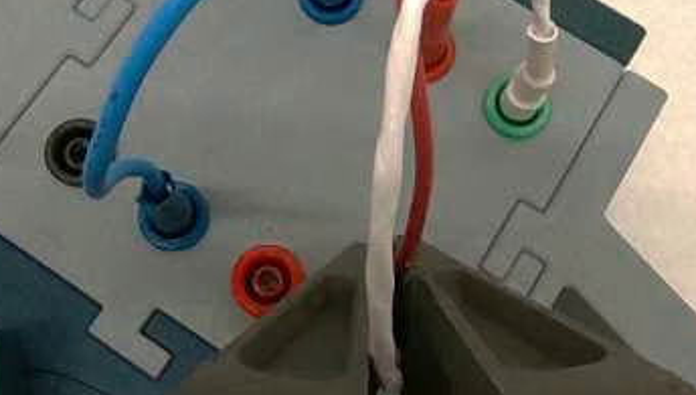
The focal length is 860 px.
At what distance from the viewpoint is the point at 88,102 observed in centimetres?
17.6

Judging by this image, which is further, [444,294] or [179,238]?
[179,238]

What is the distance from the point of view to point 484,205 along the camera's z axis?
175 mm

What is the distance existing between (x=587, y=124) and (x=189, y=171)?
82mm

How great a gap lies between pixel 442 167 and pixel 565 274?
0.105 ft

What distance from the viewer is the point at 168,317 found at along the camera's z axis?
0.168 m

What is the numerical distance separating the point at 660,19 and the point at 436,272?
0.194m

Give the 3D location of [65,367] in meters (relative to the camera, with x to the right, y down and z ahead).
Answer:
(-0.053, 0.032, 0.166)

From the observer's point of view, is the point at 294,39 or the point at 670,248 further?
the point at 670,248

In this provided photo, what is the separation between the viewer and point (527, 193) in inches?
6.90

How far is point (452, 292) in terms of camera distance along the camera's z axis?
11.6 cm

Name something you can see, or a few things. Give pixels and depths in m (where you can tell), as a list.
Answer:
- round green-ringed socket (516,112): 0.173 m
- thin white looped wire (395,124)

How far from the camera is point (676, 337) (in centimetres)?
17.1

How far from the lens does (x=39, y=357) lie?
6.53 inches

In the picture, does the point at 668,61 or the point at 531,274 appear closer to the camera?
the point at 531,274

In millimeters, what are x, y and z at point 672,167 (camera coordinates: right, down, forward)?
(101, -10, 269)

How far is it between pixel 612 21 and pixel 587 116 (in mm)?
23

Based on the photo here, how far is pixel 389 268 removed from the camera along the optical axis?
12.0 centimetres
